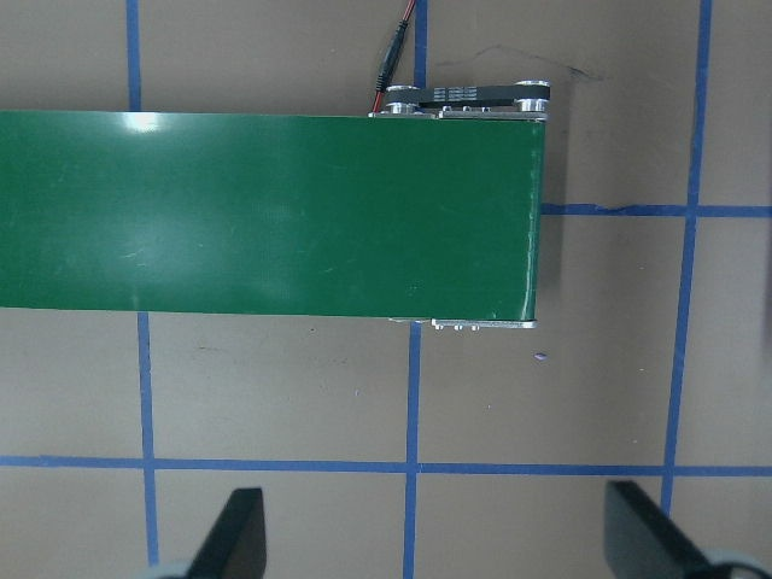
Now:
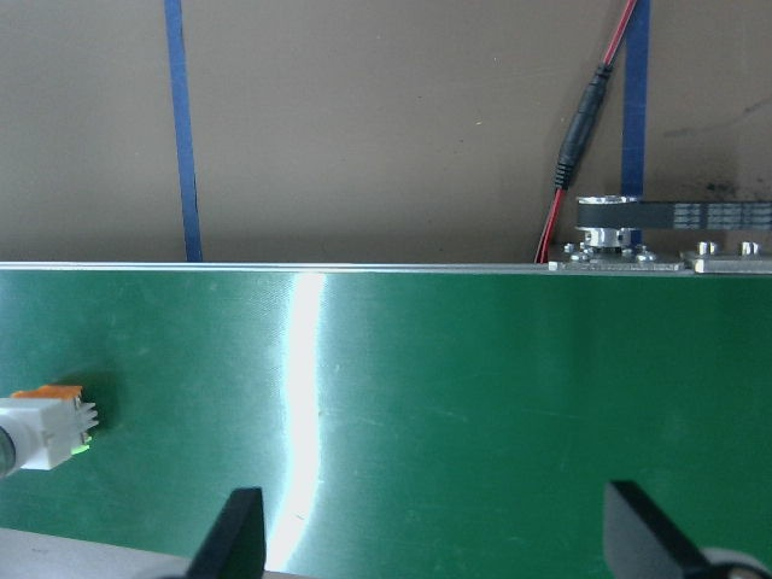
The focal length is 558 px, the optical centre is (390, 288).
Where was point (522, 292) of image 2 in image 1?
[353, 127]
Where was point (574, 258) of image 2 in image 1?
[382, 112]
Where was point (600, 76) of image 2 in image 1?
[400, 26]
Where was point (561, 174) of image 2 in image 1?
[380, 82]
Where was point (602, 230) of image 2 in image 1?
[399, 104]
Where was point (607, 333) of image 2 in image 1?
[397, 150]
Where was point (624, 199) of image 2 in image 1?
[410, 87]
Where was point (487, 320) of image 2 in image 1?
[334, 143]
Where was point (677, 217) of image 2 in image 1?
[435, 95]
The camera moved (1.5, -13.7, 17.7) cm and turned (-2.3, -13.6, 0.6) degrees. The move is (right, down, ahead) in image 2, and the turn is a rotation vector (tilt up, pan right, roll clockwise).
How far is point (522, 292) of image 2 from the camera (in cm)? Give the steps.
Match in image 1: (353, 127)
Lens distortion: small
Without the rotation = (353, 127) rotated by (2.3, 13.6, -0.6) degrees = (485, 100)
Disparity in y = 100 - 292 = -192 px
Pixels from centre = 100 - 288 = -188 px
Depth = (focal length · move down - pixels from centre · move ahead) / disparity = (558 · (-13.7) - (-188) · 17.7) / (-192) = (-7644.6 - (-3327.6)) / (-192) = -4317 / (-192) = 22.5 cm
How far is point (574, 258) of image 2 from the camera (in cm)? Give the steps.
Match in image 1: (382, 112)
Lens distortion: small
Without the rotation = (382, 112) rotated by (2.3, 13.6, -0.6) degrees = (515, 82)
Disparity in y = 82 - 258 = -176 px
Pixels from centre = 82 - 288 = -206 px
Depth = (focal length · move down - pixels from centre · move ahead) / disparity = (558 · (-13.7) - (-206) · 17.7) / (-176) = (-7644.6 - (-3646.2)) / (-176) = -3998.4 / (-176) = 22.7 cm
